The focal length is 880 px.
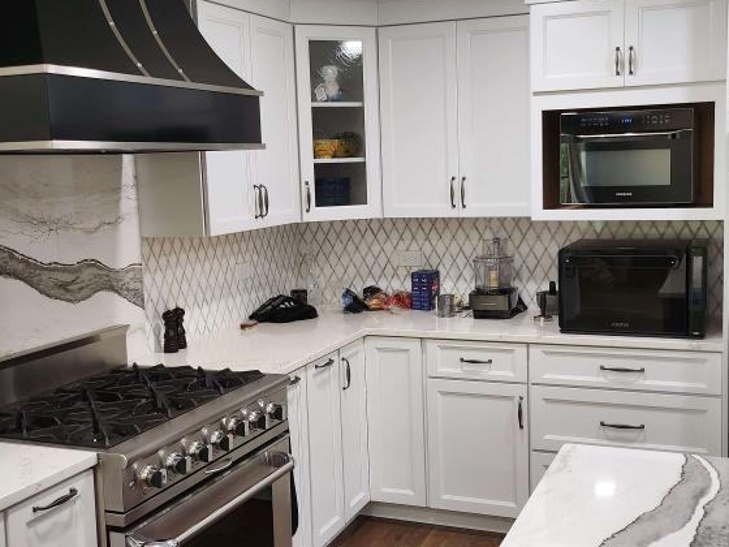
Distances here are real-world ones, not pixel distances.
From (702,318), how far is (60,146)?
2.45 m

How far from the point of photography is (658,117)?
11.4 feet

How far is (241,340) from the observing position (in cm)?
368

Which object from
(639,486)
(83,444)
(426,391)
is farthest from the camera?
(426,391)

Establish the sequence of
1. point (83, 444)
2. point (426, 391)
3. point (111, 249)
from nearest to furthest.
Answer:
point (83, 444) < point (111, 249) < point (426, 391)

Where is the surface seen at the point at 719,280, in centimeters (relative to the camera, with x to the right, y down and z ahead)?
(153, 3, 376)

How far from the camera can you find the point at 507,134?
12.8 ft

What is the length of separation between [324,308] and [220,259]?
0.76 meters

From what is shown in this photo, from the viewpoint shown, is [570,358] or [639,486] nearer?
[639,486]

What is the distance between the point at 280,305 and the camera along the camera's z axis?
162 inches

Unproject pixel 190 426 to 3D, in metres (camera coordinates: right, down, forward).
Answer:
(-0.49, 0.43, 2.52)

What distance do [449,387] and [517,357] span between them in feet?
1.06

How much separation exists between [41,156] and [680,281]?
2382 mm

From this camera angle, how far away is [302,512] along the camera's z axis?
334 cm

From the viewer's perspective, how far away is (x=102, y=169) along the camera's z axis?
3157 mm

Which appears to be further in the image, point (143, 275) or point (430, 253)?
point (430, 253)

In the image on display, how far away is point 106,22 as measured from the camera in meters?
2.45

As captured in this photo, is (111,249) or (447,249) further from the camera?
(447,249)

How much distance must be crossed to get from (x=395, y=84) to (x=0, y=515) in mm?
2636

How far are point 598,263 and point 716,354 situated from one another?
22.3 inches

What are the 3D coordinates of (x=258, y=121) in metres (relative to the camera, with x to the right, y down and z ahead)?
(-0.35, -0.50, 2.90)

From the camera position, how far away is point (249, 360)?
327 cm

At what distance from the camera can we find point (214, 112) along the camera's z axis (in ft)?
8.80
